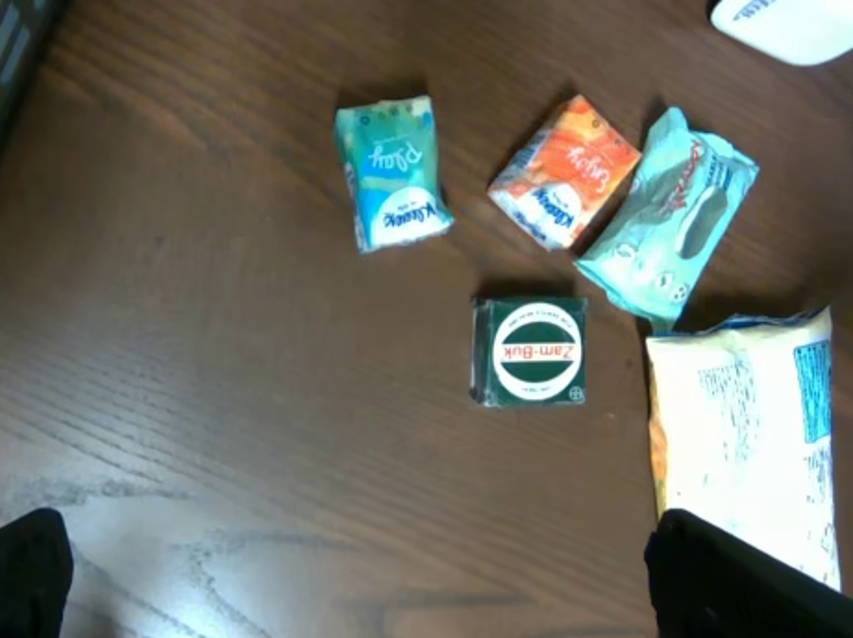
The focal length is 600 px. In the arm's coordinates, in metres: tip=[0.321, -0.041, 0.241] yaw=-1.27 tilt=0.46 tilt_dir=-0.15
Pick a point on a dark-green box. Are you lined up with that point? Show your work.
Dark-green box: at (528, 330)
Going straight down, the gripper lands at: (260, 374)
Error right in the picture ~ 0.147 m
Error up in the picture ~ 0.026 m
Picture right, in the arm's axes = (cos(yaw), sin(yaw)) = (cos(-1.27), sin(-1.27)) = (0.296, -0.955)
Picture up, in the arm's axes = (-sin(yaw), cos(yaw)) = (0.955, 0.296)
Move = error right * picture right + error up * picture up = 0.147 * (0.296, -0.955) + 0.026 * (0.955, 0.296) = (0.068, -0.133) m
New position = tip + move = (0.321, -0.041) + (0.068, -0.133) = (0.389, -0.174) m
Length of the move = sqrt(0.068**2 + (-0.133)**2) = 0.149 m
Lined up (within 0.02 m)? 0.149 >= 0.02, so no
